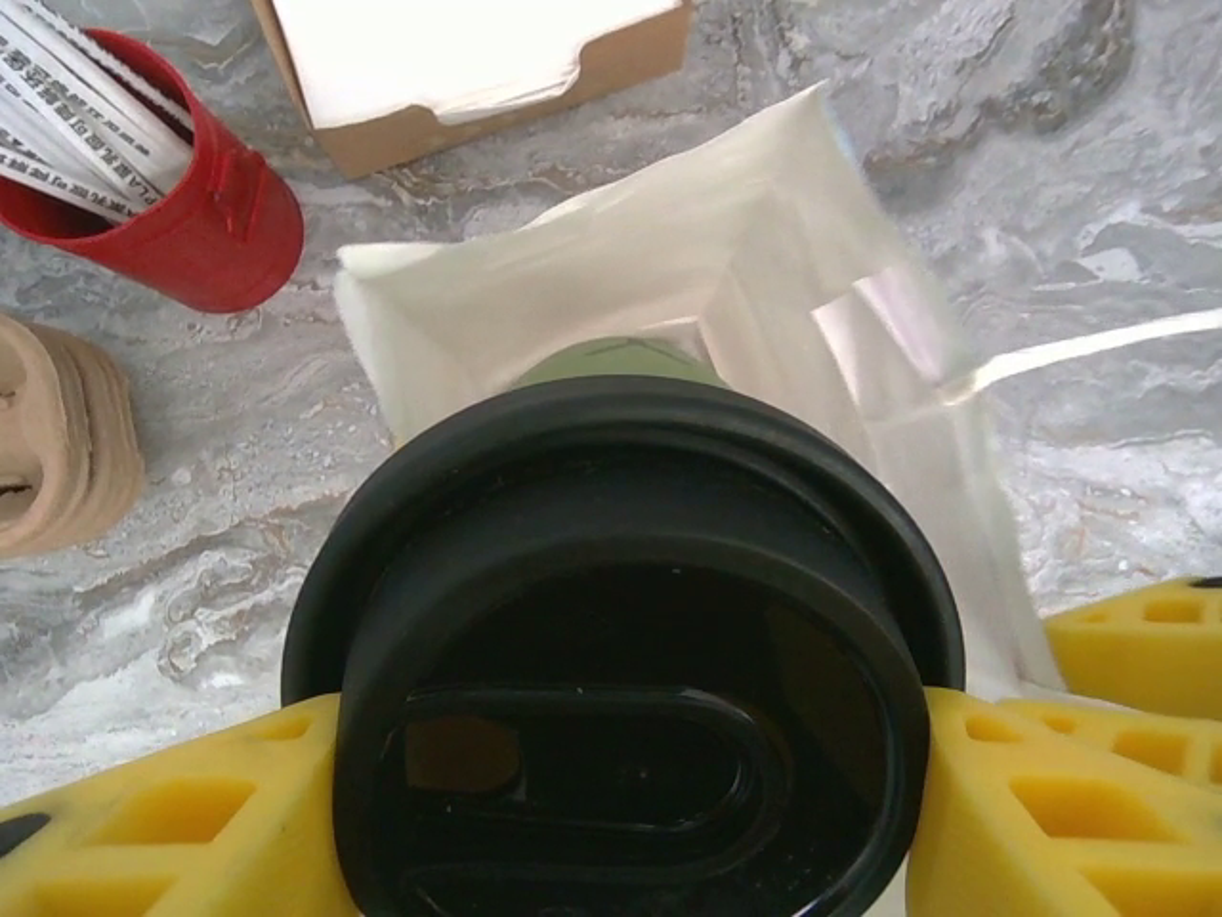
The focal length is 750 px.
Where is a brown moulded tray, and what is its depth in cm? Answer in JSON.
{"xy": [58, 440], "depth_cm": 31.9}
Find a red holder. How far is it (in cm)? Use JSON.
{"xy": [182, 220], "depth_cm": 32.5}
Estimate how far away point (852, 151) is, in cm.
42.9
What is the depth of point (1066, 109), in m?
0.43
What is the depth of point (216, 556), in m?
0.42
